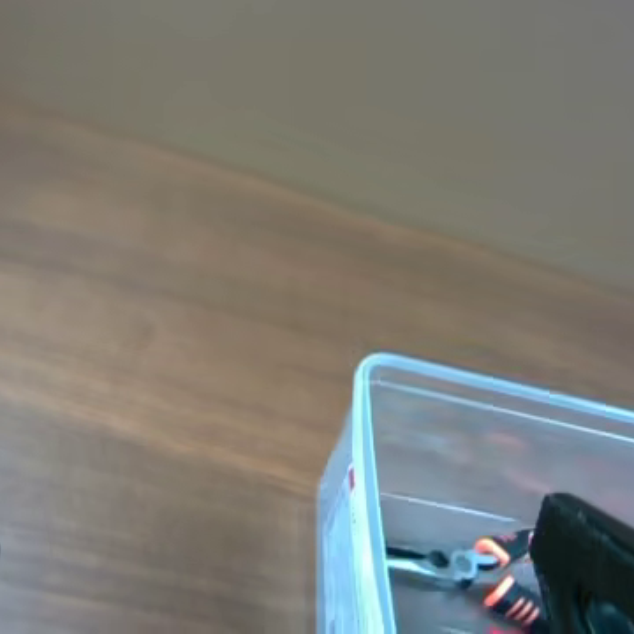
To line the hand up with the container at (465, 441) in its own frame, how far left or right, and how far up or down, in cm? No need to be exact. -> right: 11 / down: 13
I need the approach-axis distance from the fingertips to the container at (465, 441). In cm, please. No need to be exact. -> 18
